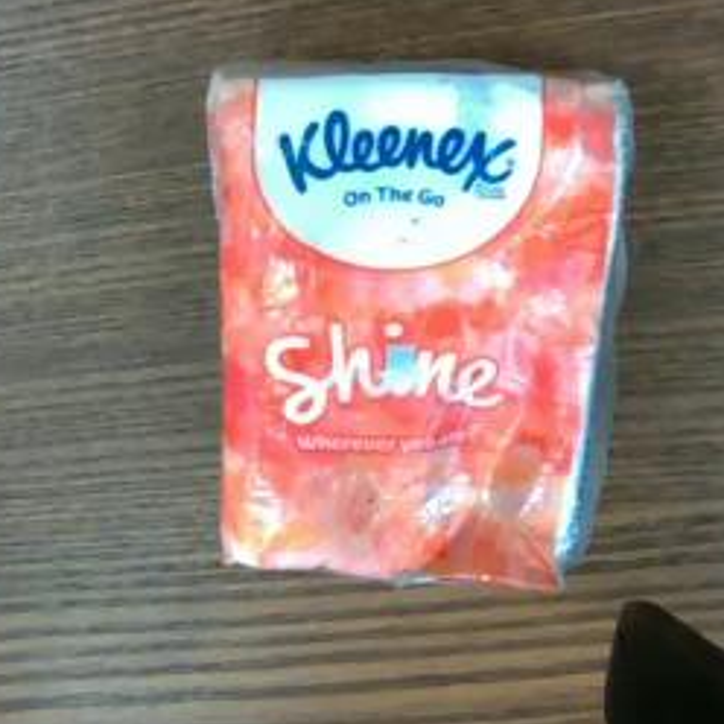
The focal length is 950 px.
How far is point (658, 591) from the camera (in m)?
0.160
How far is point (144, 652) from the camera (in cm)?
18.1
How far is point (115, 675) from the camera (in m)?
0.183
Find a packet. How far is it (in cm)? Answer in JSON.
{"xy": [418, 179], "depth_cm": 12.1}
